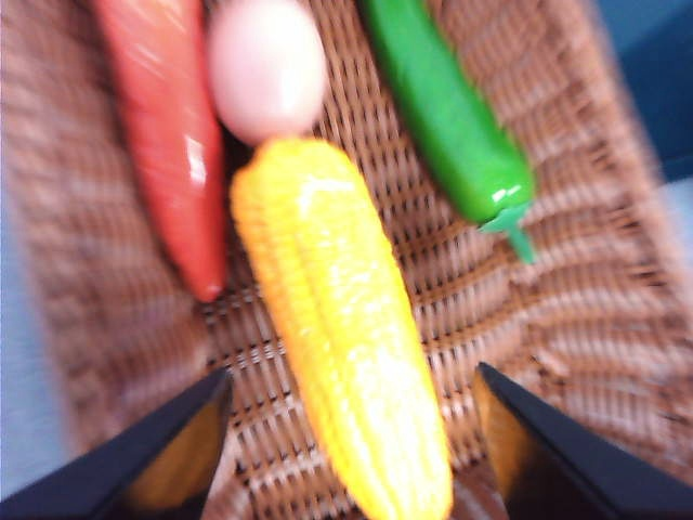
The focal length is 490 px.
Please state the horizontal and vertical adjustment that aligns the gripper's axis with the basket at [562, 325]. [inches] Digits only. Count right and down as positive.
[3.3, 1.0]
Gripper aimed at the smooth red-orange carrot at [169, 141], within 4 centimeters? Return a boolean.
false
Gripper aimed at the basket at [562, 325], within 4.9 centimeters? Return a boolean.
false
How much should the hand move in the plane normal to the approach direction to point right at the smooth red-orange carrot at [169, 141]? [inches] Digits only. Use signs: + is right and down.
[-2.5, -2.0]
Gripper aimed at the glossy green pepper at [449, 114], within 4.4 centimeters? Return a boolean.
false
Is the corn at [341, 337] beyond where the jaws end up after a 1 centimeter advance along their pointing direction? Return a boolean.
true
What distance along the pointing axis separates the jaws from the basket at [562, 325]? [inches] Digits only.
2.9
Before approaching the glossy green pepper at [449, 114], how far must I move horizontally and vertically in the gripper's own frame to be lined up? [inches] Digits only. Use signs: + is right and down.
[1.4, -2.3]
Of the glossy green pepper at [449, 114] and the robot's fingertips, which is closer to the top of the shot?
the glossy green pepper at [449, 114]
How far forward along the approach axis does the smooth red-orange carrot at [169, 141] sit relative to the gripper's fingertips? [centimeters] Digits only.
6.8
